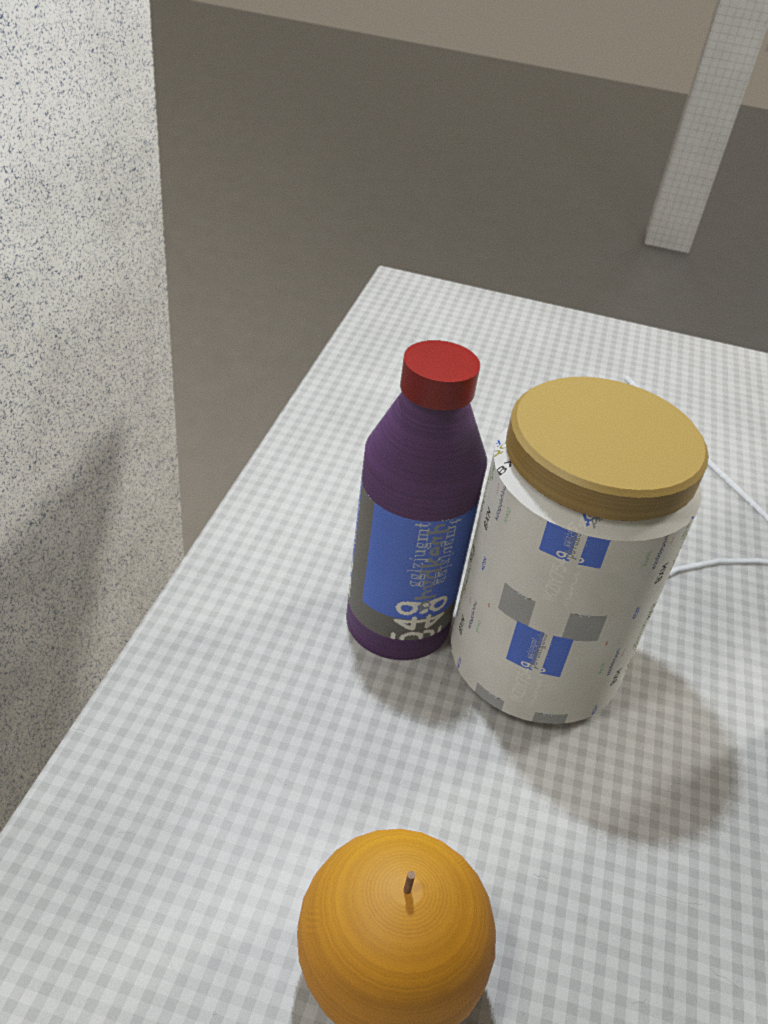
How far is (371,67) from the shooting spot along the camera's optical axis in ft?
13.522

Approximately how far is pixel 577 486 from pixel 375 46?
4.670 m

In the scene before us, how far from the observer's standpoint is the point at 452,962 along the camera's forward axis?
0.271 metres

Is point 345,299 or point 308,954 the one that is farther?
point 345,299

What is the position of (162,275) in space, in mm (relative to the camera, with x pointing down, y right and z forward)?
(-211, -198, 800)

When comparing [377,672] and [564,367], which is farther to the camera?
[564,367]

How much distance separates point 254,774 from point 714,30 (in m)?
2.776

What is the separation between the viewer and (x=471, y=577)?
38.8 centimetres

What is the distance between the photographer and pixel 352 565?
0.414m

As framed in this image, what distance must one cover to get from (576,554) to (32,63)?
46.5cm

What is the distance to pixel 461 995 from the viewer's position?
0.897 feet

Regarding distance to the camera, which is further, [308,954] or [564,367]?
[564,367]

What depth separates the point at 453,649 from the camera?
1.381 feet

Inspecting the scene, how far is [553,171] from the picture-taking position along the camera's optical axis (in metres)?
3.359

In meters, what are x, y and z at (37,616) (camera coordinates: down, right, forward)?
(0.086, -0.286, 0.739)

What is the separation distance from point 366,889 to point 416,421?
0.555 feet

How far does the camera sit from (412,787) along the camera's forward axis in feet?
1.229
